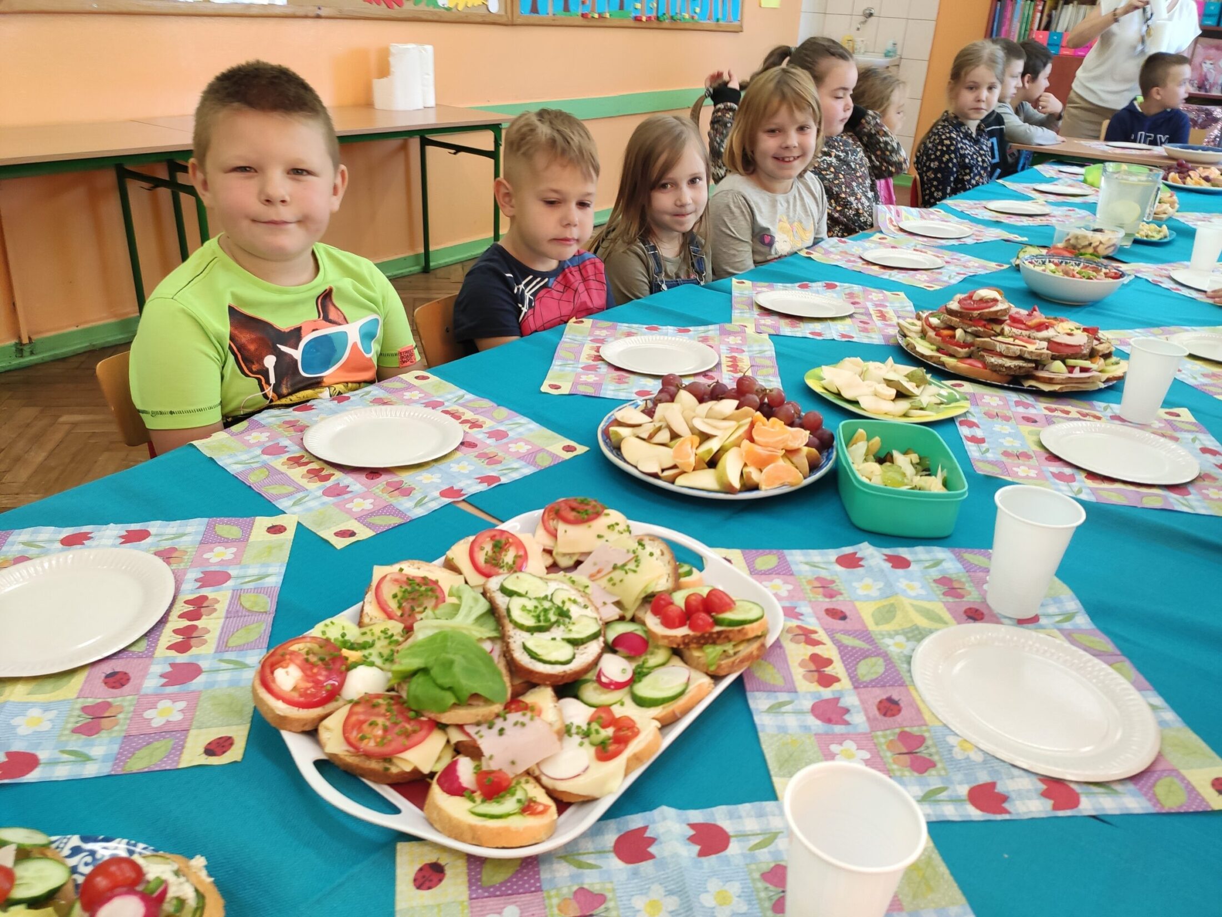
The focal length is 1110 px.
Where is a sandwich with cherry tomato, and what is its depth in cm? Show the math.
Pixel: (489, 806)
Opposite edges: (429, 792), (555, 821)
Apparent size = √((555 − 429)² + (821 − 792)²) = 129 px
Physical size ≈ 7.7 cm
Distance from the camera = focal length × physical size / apparent size = 1110 × 7.7 / 129 = 66.3 cm
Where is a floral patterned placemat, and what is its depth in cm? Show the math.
Pixel: (381, 489)
Opposite edges: (205, 453), (579, 445)
Apparent size = √((579 − 205)² + (453 − 445)²) = 374 px
Physical size ≈ 37.0 cm
Distance from the camera = focal length × physical size / apparent size = 1110 × 37.0 / 374 = 109.8 cm
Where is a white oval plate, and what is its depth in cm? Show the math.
Pixel: (573, 812)
Opposite edges: (358, 817), (769, 592)
Apparent size = √((769 − 358)² + (817 − 592)²) = 469 px
Physical size ≈ 29.4 cm
Distance from the camera = focal length × physical size / apparent size = 1110 × 29.4 / 469 = 69.6 cm
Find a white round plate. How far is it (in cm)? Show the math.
Pixel: (1036, 702)
Opposite edges: (914, 653), (1156, 751)
Apparent size = √((1156 − 914)² + (751 − 653)²) = 261 px
Physical size ≈ 18.6 cm
Distance from the camera = focal length × physical size / apparent size = 1110 × 18.6 / 261 = 79.1 cm
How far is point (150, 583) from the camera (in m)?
0.877
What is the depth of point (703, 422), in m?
1.110
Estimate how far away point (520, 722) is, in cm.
69.6
